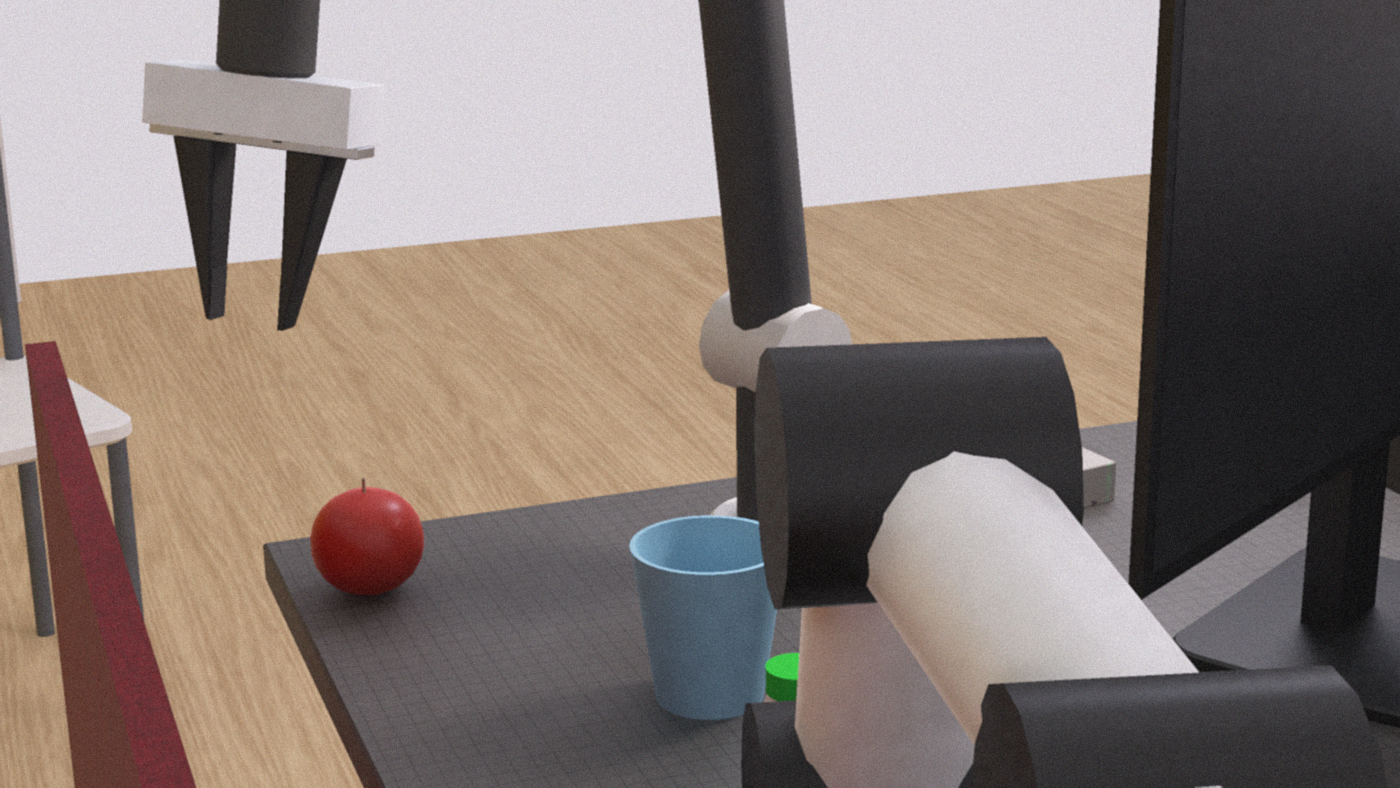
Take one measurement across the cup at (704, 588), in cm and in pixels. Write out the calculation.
Physical span ≈ 12.3 cm
Edge pixels: (692, 516), (727, 717)
Apparent span = √((727 - 692)² + (717 - 516)²) = 204 px
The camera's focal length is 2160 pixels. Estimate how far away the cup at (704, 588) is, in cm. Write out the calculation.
Distance from the camera = focal length · physical span / apparent span = 2160 · 12.3 / 204 = 130.2 cm
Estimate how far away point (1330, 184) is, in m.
1.164
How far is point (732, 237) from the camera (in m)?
1.378
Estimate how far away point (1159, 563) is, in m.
1.089
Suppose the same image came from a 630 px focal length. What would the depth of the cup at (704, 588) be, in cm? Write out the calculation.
Distance from the camera = focal length · physical span / apparent span = 630 · 12.3 / 204 = 38.0 cm
